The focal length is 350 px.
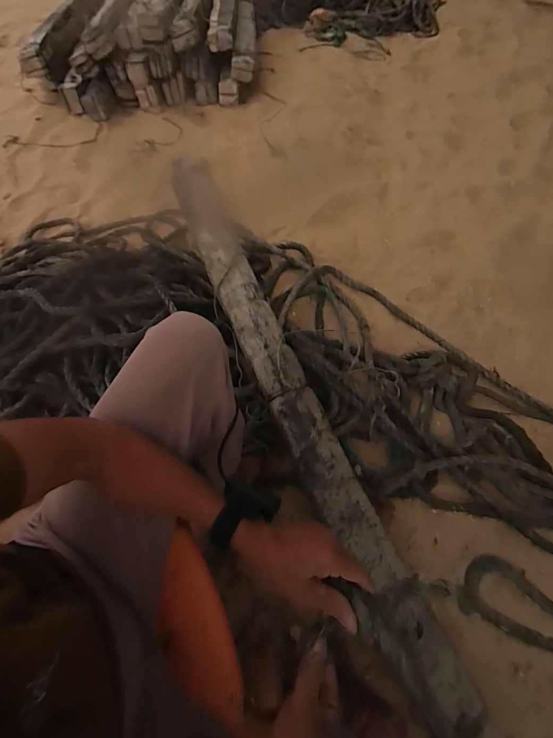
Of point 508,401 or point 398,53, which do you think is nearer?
point 508,401

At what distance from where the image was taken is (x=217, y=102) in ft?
5.549

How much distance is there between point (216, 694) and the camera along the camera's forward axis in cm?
40.3

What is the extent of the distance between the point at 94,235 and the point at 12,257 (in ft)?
0.945

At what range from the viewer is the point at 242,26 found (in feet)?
6.182

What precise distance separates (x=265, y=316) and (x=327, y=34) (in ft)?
7.878

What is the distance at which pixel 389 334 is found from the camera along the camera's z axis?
1.046m

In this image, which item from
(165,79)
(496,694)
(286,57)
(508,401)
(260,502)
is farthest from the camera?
(286,57)

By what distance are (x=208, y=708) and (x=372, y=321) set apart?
0.918 meters

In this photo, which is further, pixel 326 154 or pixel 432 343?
pixel 326 154

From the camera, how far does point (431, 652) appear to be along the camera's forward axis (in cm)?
61.8

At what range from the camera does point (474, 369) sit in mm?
955

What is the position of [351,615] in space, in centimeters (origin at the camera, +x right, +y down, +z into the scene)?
(7.0, 23.5, 35.7)

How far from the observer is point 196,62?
164.8cm

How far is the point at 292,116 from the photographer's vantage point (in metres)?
1.662

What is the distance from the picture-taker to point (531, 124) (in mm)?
1672

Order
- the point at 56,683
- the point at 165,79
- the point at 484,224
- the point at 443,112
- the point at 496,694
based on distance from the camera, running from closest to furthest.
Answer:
the point at 56,683, the point at 496,694, the point at 484,224, the point at 165,79, the point at 443,112

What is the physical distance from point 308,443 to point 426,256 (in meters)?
0.848

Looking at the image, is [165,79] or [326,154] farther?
[165,79]

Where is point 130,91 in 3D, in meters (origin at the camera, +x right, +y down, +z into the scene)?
(-0.769, -1.462, 1.727)

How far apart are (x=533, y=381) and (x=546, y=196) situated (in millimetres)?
839

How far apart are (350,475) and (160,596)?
1.244 feet

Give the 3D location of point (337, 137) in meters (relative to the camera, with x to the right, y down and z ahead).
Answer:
(0.245, -0.957, 1.445)
